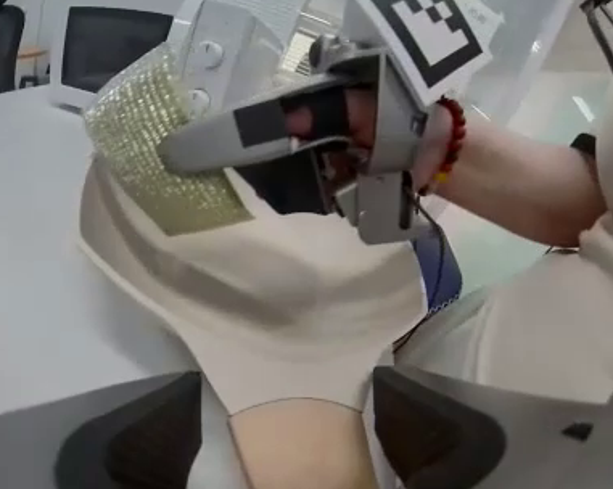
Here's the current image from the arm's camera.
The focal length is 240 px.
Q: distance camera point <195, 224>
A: 0.155 m
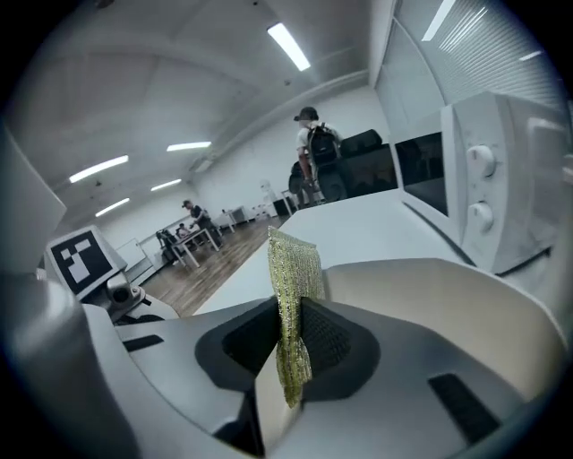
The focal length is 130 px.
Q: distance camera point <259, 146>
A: 3.646 m
